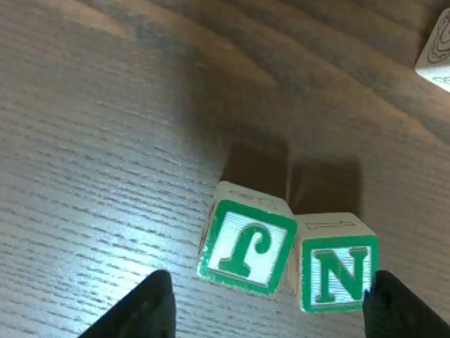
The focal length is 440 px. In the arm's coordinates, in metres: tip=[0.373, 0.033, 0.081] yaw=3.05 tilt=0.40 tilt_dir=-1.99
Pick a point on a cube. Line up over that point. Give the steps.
Cube: at (250, 233)
Where the gripper would land: (240, 223)
Error right in the picture: about 0.003 m
Error up in the picture: about -0.004 m
Picture right, in the arm's axes = (cos(yaw), sin(yaw)) = (cos(3.05), sin(3.05)) = (-0.996, 0.091)
Picture up, in the arm's axes = (-sin(yaw), cos(yaw)) = (-0.091, -0.996)
Move = error right * picture right + error up * picture up = 0.003 * (-0.996, 0.091) + (-0.004) * (-0.091, -0.996) = (-0.003, 0.004) m
New position = tip + move = (0.373, 0.033) + (-0.003, 0.004) = (0.370, 0.037) m
Distance to move = sqrt((-0.003)^2 + 0.004^2) = 0.005 m
Lined up before moving (within 0.02 m)? 0.005 < 0.02, so yes
